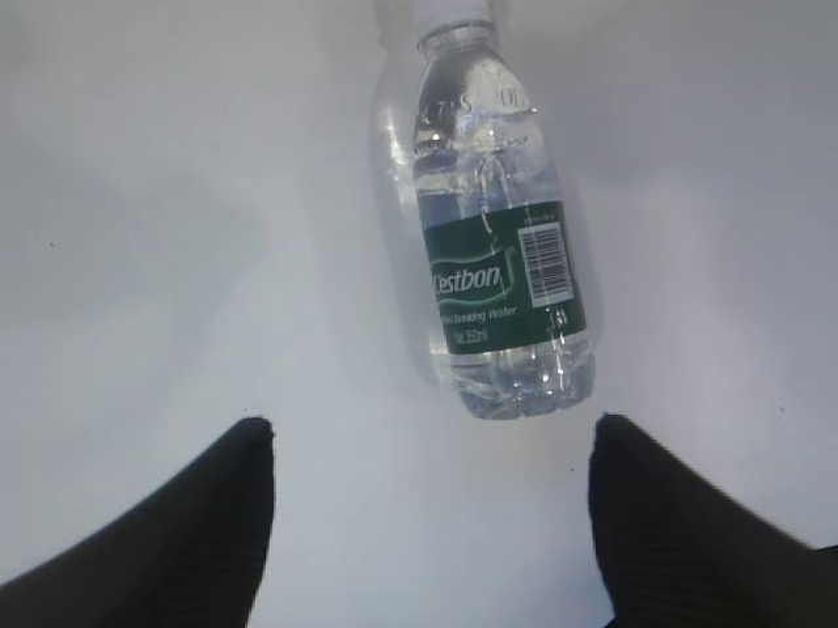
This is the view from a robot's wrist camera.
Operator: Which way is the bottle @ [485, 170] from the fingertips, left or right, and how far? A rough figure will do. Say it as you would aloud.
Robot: right two centimetres
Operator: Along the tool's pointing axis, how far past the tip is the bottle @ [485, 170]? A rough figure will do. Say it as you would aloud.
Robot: sixteen centimetres
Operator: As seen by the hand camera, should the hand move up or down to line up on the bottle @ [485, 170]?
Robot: up
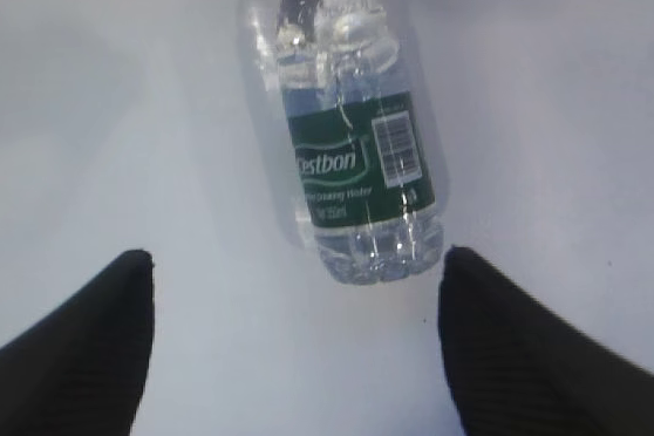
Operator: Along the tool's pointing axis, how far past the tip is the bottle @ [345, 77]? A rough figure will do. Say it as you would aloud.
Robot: fifteen centimetres
